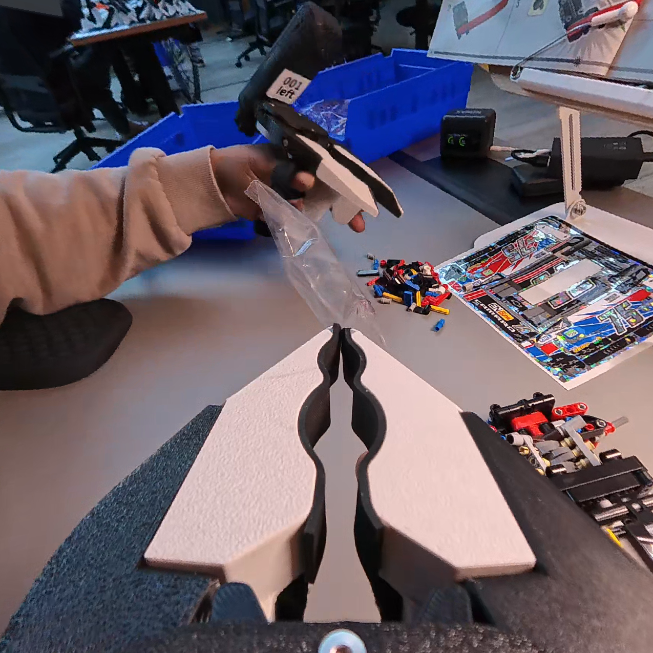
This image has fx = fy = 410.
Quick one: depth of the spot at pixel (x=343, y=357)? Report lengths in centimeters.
About 12.6 cm.

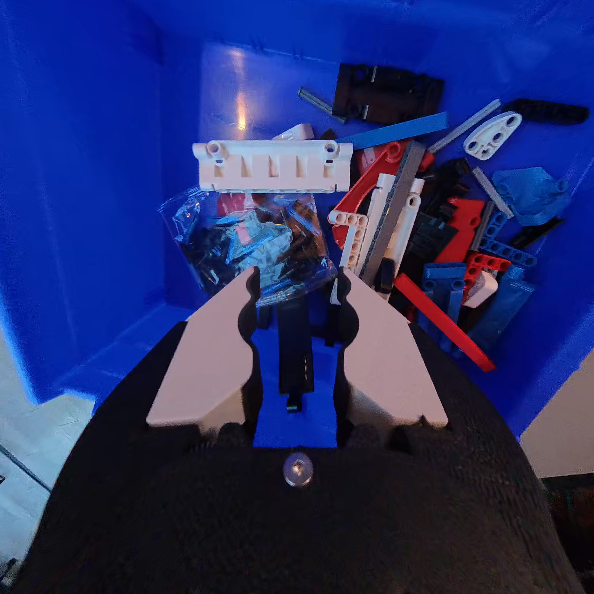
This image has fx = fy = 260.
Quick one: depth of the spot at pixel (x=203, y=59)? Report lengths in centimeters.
About 15.1 cm.

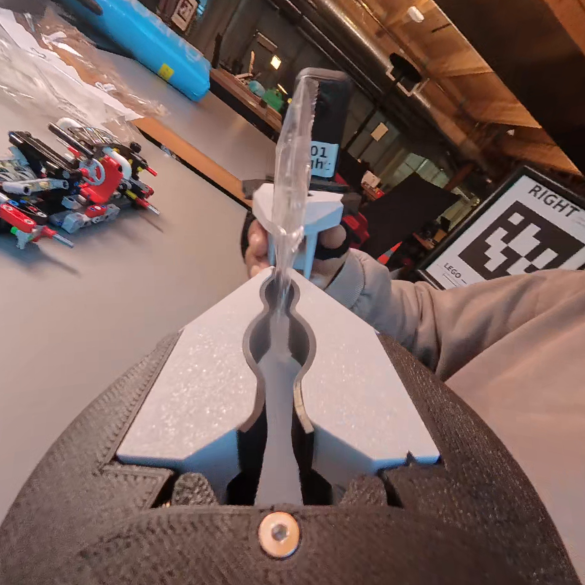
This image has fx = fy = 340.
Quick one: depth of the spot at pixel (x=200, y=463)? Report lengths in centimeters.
About 6.3 cm.

